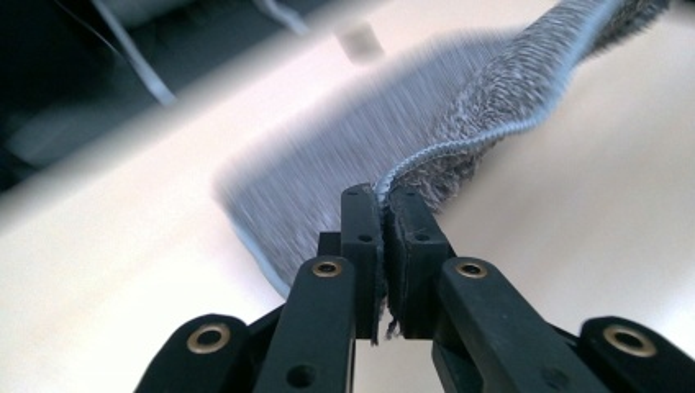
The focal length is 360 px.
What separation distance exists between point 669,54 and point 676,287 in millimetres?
282

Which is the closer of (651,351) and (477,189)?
(651,351)

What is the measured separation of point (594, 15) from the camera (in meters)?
0.175

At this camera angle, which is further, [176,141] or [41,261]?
[176,141]

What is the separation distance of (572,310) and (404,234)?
0.218 metres

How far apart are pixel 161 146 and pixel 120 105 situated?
5.067 ft

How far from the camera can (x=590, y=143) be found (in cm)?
32.0

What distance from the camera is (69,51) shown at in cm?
140.7

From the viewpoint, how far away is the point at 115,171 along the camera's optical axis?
0.394 meters

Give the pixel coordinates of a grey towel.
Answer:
[459,123]

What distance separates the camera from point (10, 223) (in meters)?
0.369

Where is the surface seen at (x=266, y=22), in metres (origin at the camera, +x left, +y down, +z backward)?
(0.450, -0.969, -1.961)

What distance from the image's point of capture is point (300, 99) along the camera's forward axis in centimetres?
42.4

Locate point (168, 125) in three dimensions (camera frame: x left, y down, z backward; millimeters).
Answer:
(219, -87, -432)

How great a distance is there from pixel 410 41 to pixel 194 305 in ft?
1.309

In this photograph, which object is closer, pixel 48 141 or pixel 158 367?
pixel 158 367

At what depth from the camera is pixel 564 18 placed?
0.178 m

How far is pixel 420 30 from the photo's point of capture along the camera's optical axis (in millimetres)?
480
